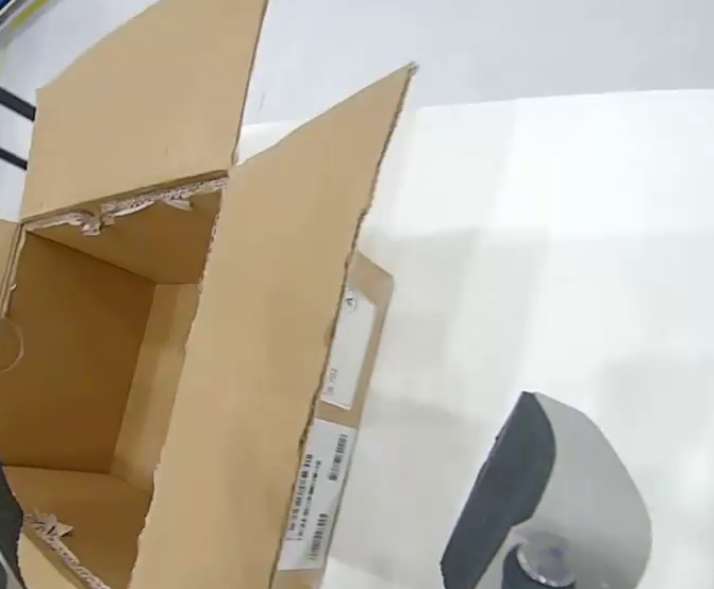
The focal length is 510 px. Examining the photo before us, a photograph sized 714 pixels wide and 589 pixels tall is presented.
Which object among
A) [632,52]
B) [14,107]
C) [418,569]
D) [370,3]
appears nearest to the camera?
[418,569]

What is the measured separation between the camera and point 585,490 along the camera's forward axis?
83 mm

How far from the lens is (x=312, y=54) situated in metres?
1.499

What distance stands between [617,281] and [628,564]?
0.243 metres

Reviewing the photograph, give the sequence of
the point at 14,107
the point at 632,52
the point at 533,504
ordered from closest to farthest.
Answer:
the point at 533,504
the point at 14,107
the point at 632,52

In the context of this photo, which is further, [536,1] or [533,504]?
[536,1]

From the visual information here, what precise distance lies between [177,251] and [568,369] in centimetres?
28.7

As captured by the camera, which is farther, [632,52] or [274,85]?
[274,85]

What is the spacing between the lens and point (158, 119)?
0.990 feet

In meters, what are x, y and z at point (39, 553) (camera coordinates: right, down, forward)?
(-0.208, 0.170, 0.290)

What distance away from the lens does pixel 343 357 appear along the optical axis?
0.332m

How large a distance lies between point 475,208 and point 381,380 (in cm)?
12.9

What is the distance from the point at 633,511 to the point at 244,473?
0.134 meters

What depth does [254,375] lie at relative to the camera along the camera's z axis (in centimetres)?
19.3

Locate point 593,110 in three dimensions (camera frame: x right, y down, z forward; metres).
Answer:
(0.134, -0.105, 0.337)

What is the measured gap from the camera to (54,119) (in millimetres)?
409

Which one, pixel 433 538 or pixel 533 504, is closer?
pixel 533 504

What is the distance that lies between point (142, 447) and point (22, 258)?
21.0cm

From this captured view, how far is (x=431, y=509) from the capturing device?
31.3 centimetres

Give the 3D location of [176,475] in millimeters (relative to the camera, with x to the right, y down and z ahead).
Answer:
(-80, 80, 211)

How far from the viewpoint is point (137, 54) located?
332 mm

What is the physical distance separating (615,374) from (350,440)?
0.537 feet

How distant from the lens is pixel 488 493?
92mm
